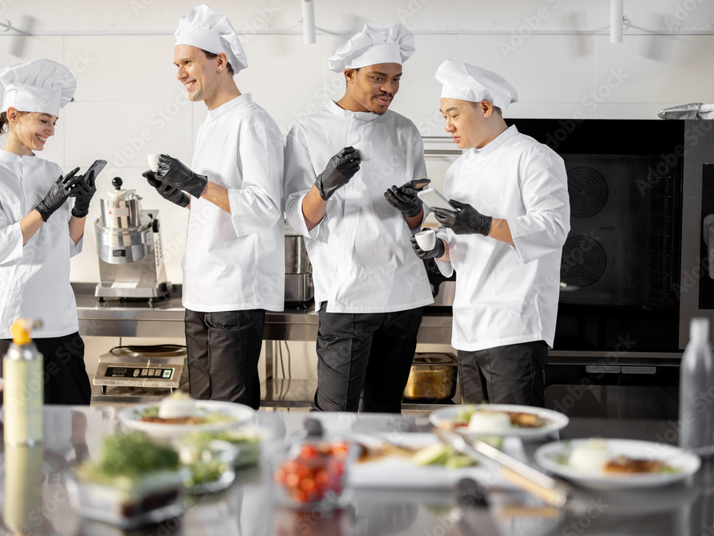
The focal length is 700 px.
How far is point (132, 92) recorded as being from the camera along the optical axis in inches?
130

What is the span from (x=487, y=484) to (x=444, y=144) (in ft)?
7.75

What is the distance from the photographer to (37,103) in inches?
86.9

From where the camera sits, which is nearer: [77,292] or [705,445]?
[705,445]

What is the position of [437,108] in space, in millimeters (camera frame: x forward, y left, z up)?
(3207, -366, 728)

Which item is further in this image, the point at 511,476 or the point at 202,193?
the point at 202,193

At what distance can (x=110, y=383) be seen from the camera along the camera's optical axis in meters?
2.79

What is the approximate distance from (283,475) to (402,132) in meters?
1.52

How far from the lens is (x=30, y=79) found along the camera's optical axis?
2.22 m

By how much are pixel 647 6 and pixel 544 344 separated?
1.97 metres

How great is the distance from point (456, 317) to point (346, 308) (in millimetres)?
339

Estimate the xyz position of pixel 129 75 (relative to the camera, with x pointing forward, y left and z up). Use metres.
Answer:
(3.29, 1.06, 0.89)

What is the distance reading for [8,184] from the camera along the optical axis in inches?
85.5

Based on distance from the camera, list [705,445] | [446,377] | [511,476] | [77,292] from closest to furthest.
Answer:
[511,476] → [705,445] → [446,377] → [77,292]

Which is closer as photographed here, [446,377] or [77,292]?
[446,377]

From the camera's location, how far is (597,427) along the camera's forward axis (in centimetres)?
129

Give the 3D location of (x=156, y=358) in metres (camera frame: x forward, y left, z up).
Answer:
(2.85, 0.81, -0.36)

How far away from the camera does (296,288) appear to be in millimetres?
2808

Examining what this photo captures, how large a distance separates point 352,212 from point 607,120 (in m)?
1.08

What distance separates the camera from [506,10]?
316 cm

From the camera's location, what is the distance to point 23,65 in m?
2.21

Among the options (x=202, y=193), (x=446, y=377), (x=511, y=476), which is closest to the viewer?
(x=511, y=476)

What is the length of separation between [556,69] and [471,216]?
1.65 metres
